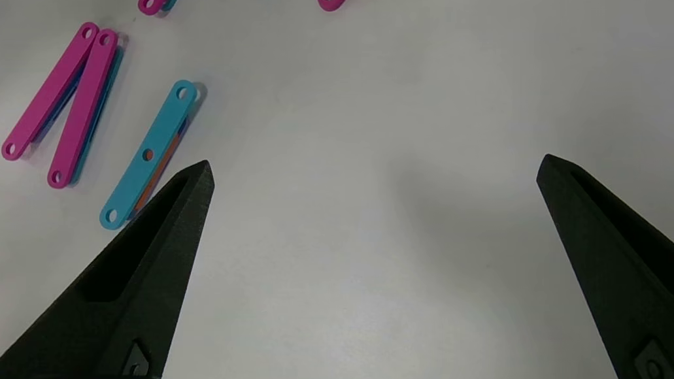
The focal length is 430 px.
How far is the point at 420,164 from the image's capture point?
25.8 cm

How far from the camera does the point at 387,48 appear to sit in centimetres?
27.7

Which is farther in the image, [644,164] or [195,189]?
[644,164]

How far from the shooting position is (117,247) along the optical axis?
89 mm

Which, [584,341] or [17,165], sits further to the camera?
[17,165]

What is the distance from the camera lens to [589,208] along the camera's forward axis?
0.312ft

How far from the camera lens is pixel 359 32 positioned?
0.28 m

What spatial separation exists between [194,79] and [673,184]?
30.8cm

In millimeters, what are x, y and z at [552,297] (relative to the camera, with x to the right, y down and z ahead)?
(115, 58, 225)

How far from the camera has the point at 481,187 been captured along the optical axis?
0.804 ft

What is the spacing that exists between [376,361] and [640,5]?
0.25 metres

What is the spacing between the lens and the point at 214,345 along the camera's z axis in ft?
0.90

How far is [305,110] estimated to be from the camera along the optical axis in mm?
285

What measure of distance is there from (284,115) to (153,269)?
214 mm

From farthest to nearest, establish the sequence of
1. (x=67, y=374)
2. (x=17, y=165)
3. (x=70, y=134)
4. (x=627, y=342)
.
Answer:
(x=17, y=165)
(x=70, y=134)
(x=627, y=342)
(x=67, y=374)

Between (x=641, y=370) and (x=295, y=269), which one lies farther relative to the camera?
(x=295, y=269)

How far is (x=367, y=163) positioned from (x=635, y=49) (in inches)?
6.48

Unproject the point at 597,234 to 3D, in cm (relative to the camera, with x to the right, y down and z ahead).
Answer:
(5.7, 1.0, 9.2)

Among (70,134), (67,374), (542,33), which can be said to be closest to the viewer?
(67,374)

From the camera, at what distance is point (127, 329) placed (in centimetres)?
7.5

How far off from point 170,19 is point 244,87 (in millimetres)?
93

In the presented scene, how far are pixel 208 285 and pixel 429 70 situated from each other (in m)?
0.20

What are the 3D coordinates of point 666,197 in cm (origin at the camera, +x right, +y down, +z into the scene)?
(17.2, 0.4, 21.8)
